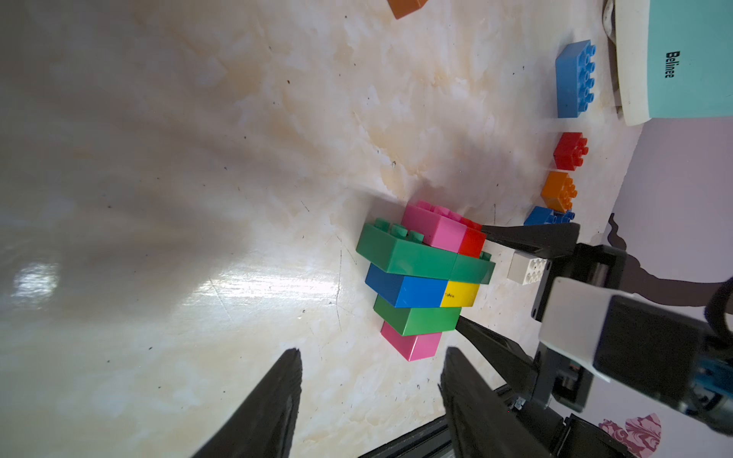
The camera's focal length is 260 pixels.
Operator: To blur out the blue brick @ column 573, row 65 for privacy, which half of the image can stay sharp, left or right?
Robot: left
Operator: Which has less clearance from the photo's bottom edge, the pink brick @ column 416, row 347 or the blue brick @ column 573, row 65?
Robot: the pink brick
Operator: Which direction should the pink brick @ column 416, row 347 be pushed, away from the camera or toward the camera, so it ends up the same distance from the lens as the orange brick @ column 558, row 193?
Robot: away from the camera
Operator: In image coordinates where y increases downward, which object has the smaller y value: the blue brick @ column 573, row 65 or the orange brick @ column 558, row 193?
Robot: the blue brick
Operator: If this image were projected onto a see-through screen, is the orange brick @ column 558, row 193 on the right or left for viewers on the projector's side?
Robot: right
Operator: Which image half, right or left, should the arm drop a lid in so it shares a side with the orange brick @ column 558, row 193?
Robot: right
